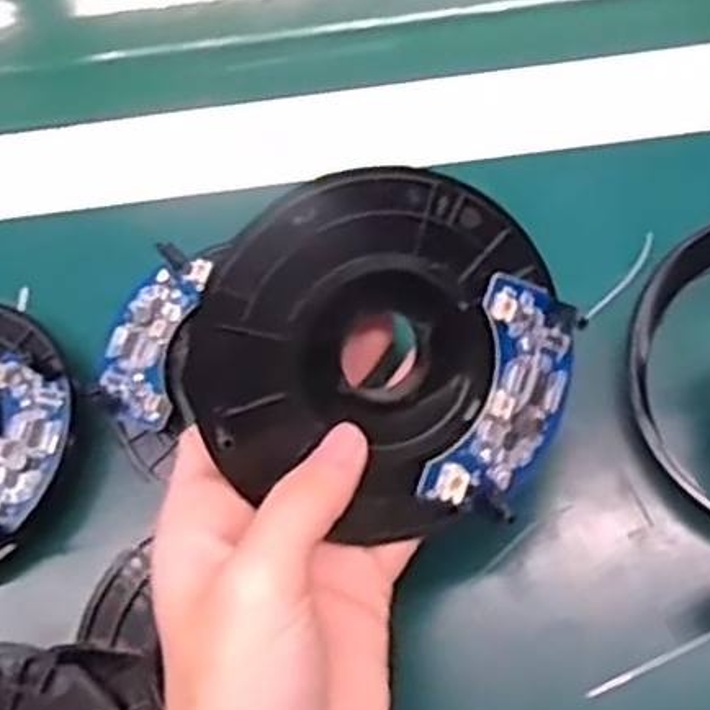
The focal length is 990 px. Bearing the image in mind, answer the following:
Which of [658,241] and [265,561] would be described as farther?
[658,241]

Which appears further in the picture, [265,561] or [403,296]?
[403,296]

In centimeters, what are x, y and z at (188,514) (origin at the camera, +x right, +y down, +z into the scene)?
(-4.2, 4.1, 26.9)

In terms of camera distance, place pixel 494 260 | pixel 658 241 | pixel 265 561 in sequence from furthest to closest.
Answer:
pixel 658 241, pixel 494 260, pixel 265 561

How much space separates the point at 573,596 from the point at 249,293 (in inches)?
6.23

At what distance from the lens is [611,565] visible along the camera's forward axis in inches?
13.25

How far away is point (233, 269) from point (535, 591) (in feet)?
0.52

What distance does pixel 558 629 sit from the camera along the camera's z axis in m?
0.33

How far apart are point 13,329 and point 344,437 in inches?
7.09

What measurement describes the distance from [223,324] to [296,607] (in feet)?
0.24

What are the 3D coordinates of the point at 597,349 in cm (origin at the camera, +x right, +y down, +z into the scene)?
(9.0, -0.2, 35.7)

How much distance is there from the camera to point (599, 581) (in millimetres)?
336

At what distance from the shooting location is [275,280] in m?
0.27

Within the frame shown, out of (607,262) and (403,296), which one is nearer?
(403,296)

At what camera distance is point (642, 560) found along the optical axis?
0.34m

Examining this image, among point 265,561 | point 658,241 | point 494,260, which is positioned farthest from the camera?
point 658,241

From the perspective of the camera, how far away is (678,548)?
13.24 inches

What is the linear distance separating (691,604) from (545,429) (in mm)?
99

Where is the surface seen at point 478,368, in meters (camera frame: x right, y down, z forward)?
(0.036, 0.004, 0.278)

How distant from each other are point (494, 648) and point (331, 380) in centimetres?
11.9

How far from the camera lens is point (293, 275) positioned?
0.27 metres

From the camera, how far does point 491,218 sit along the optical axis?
10.74 inches

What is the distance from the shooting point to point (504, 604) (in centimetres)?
33.5
